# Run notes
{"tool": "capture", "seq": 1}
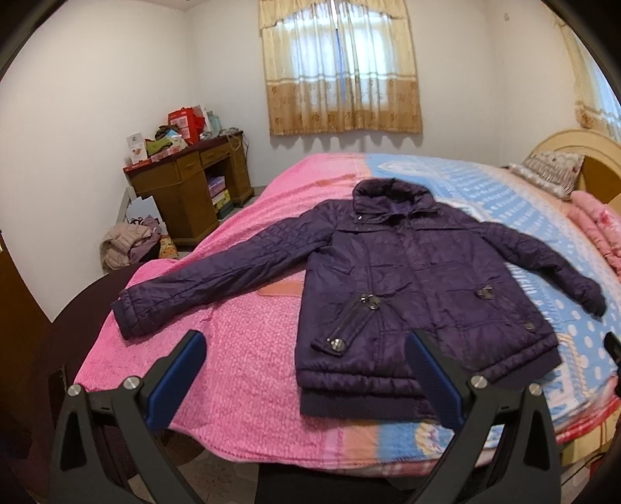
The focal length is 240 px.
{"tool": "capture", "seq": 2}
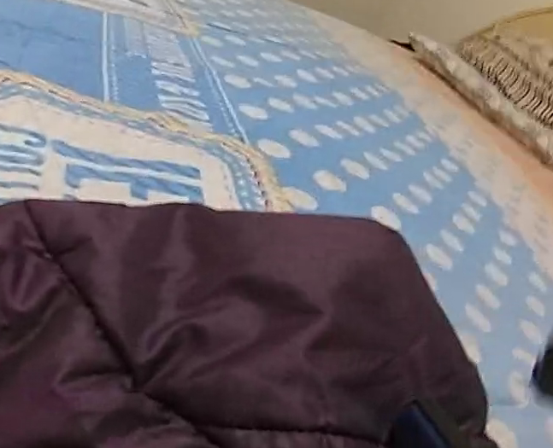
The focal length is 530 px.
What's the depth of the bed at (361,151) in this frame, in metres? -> 0.588
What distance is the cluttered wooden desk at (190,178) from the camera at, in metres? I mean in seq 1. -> 1.517
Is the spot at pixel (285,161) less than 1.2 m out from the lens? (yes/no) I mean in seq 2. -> yes
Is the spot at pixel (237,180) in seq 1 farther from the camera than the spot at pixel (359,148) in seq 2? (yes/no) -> yes
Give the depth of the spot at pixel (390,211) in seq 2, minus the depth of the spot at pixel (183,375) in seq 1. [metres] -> 0.407
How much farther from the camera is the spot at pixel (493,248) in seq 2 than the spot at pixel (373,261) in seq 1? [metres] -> 0.147
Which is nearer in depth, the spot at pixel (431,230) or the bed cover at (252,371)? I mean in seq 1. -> bed cover at (252,371)
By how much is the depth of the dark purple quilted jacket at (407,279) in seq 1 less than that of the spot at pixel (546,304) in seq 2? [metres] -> 0.159
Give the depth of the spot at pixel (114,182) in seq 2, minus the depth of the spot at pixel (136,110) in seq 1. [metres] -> -0.977
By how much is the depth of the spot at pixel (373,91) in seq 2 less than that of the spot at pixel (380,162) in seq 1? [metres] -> 0.268
